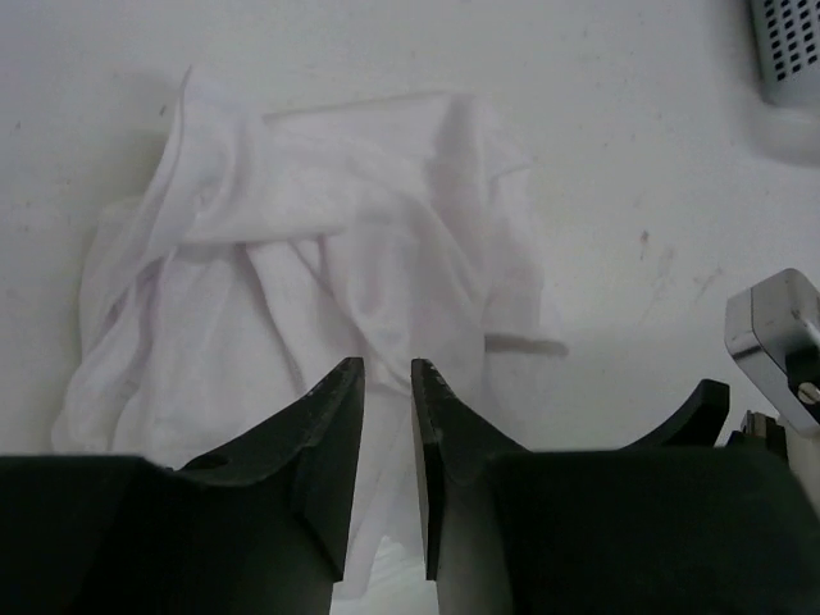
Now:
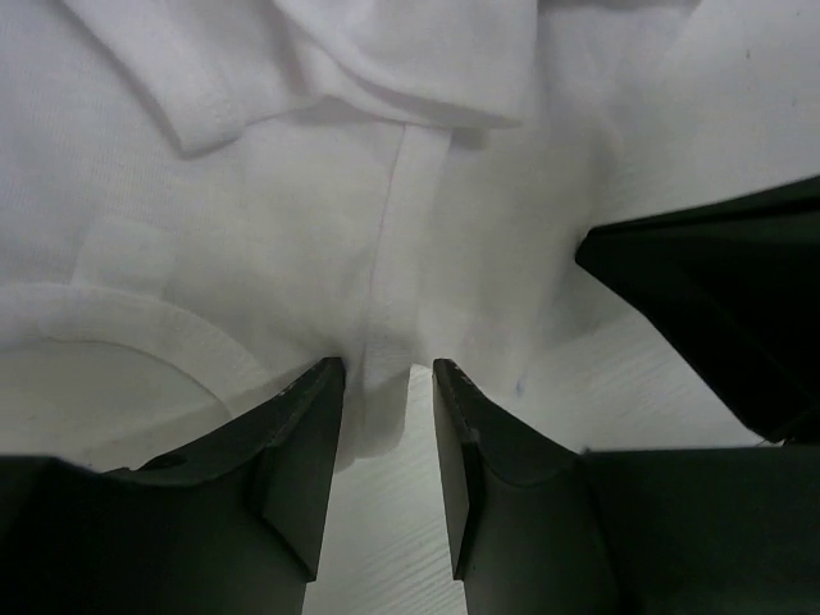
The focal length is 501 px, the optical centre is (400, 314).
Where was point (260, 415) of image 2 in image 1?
on the gripper
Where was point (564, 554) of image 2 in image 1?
on the gripper
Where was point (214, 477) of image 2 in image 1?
on the gripper
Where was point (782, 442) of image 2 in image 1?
moved
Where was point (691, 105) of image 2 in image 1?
[568, 396]
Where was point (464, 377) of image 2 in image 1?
on the gripper
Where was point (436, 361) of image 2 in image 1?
on the gripper
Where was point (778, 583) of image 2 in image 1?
on the gripper
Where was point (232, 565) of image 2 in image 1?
on the gripper
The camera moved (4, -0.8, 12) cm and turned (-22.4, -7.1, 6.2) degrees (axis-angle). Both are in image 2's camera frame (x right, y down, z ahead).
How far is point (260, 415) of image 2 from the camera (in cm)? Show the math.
Match in image 1: it moves with the camera, so can't triangulate
Depth: about 9.9 cm
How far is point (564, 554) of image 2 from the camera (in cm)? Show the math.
Match in image 1: it moves with the camera, so can't triangulate
Depth: about 4.1 cm
